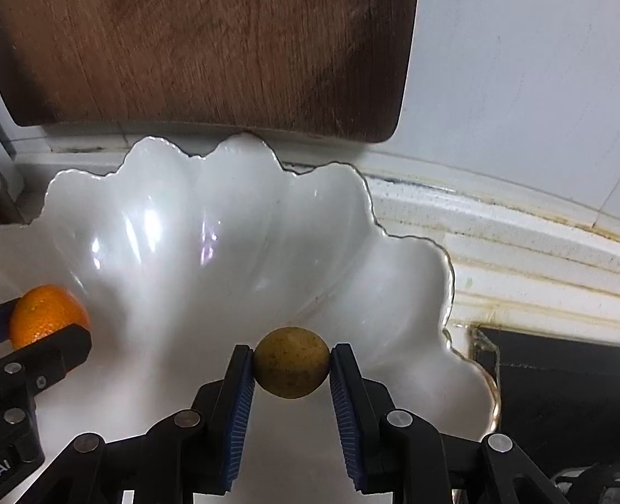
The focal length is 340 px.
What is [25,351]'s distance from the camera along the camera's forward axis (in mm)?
91

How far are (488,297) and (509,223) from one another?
49mm

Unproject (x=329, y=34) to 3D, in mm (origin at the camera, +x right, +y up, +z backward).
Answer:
(8, 79, -106)

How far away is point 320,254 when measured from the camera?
0.594 feet

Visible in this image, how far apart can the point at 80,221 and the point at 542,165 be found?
0.918 feet

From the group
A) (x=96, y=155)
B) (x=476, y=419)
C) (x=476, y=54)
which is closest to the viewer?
(x=476, y=419)

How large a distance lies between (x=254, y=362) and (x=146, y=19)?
5.83 inches

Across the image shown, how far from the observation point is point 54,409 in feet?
0.473

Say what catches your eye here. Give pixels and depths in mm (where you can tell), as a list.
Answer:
- black stove [609, 380]
- mandarin [46, 313]: 118 mm
- bowl [176, 225]: 199 mm
- small brown-yellow round fruit [291, 362]: 108 mm

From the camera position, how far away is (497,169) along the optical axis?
0.569 ft

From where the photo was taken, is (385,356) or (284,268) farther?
(284,268)

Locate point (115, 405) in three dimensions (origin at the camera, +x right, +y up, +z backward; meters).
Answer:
(-0.108, -0.085, -0.154)

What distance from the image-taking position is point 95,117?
16.1cm

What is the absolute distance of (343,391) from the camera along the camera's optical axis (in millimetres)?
92

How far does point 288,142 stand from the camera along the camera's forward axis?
19.2cm

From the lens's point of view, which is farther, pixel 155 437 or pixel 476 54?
pixel 476 54

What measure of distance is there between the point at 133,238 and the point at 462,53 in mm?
211

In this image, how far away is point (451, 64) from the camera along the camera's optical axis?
0.437 ft
